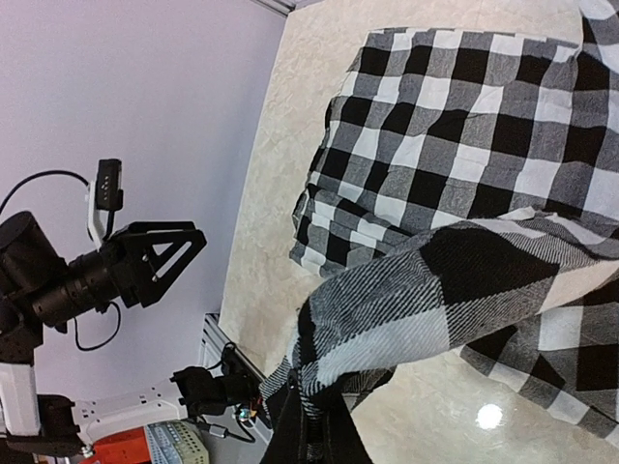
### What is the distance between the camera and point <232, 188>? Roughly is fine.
68 cm

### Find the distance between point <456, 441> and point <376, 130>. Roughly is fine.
39 cm

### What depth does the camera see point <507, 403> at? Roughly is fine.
26 cm

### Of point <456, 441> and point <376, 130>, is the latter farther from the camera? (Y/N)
Y

